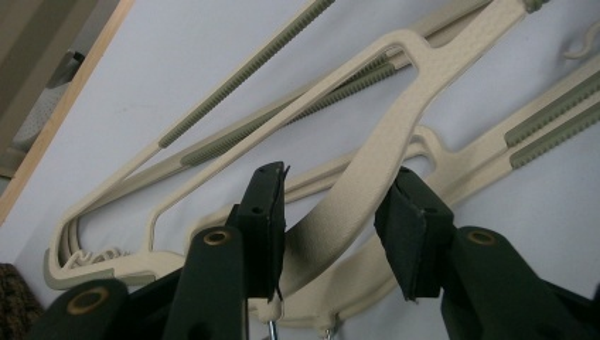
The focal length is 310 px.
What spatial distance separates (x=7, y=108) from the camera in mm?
1076

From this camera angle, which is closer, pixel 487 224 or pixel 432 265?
pixel 432 265

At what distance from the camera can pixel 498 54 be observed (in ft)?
0.496

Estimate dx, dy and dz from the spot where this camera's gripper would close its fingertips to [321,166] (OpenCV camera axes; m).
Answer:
(0.002, -0.009, 0.059)

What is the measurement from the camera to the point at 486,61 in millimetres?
153

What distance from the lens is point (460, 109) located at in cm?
15.1

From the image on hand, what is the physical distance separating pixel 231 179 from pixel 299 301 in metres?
0.088

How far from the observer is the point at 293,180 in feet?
0.585

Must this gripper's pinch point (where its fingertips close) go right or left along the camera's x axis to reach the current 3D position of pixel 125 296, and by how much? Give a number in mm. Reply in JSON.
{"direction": "left", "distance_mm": 42}

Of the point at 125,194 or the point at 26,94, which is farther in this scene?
the point at 26,94

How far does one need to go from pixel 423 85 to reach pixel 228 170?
14.2 cm

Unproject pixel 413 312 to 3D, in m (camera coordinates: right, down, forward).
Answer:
(0.049, 0.061, 0.131)

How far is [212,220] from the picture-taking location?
0.195 metres

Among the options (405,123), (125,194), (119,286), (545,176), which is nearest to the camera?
(119,286)

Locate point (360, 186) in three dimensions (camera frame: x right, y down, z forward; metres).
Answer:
(0.016, 0.004, 0.082)

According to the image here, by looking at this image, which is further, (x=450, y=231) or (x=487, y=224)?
(x=487, y=224)

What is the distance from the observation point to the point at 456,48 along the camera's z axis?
9.1 centimetres

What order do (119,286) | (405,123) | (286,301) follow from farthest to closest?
(286,301), (405,123), (119,286)

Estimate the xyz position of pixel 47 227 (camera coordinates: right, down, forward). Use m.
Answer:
(-0.229, 0.052, 0.275)

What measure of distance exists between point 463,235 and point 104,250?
250 mm

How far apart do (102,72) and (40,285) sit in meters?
0.212

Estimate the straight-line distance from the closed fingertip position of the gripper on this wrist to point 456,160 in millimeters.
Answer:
70

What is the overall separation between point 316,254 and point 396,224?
0.078 ft

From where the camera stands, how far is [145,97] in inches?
10.87

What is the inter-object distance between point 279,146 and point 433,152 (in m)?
0.090

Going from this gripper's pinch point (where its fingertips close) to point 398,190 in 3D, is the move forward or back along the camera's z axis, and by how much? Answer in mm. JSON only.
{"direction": "back", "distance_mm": 29}

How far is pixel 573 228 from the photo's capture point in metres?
0.117
